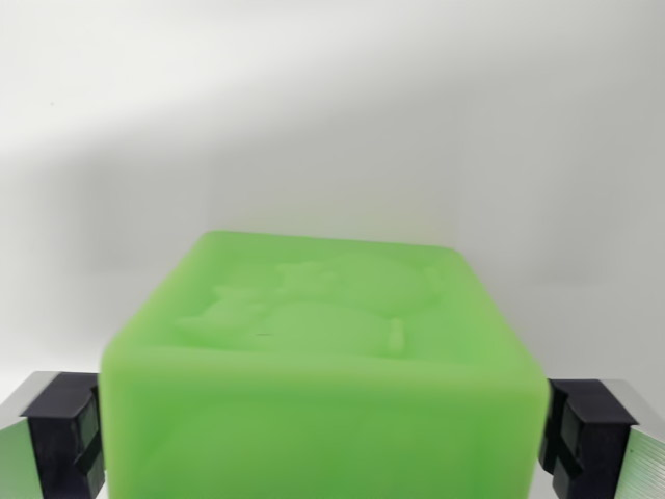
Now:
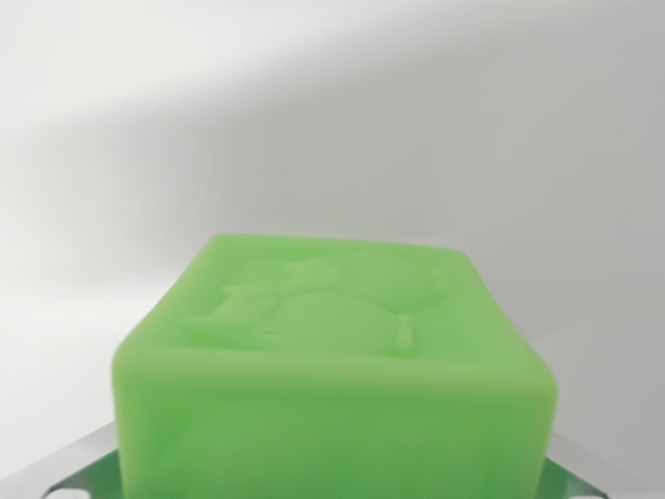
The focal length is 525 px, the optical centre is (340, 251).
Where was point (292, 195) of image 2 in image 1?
[271, 216]
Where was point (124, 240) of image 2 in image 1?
[56, 272]
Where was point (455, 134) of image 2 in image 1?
[482, 137]
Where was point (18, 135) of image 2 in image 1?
out of view
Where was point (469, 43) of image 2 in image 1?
[502, 17]
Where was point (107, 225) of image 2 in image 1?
[34, 252]
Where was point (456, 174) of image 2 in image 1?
[483, 188]
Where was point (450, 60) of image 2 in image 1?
[477, 40]
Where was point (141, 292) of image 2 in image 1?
[81, 337]
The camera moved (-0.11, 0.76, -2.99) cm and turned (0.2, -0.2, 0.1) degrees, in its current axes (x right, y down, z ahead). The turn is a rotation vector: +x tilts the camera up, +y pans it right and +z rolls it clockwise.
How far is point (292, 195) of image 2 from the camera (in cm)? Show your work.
In image 1: (271, 216)
Lens distortion: small
With the camera's turn undone = (271, 216) rotated by (-0.2, 0.2, -0.1) degrees = (273, 218)
Shift in y = 218 - 195 = 23 px
Pixels from centre = 218 - 251 = -33 px
Depth = (focal length * move down - pixels from centre * move ahead) / shift = (525 * 0.76 - (-33) * (-2.99)) / 23 = (399 - 98.67) / 23 = 300.33 / 23 = 13.1 cm
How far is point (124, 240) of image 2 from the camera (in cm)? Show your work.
In image 1: (56, 272)
Lens distortion: small
With the camera's turn undone = (56, 272) rotated by (-0.2, 0.2, -0.1) degrees = (58, 274)
Shift in x = 58 - 124 = -66 px
Pixels from centre = 58 - 340 = -282 px
Depth = (focal length * move right - pixels from centre * move ahead) / shift = (525 * (-0.11) - (-282) * (-2.99)) / (-66) = (-57.75 - 843.18) / (-66) = -900.93 / (-66) = 13.7 cm
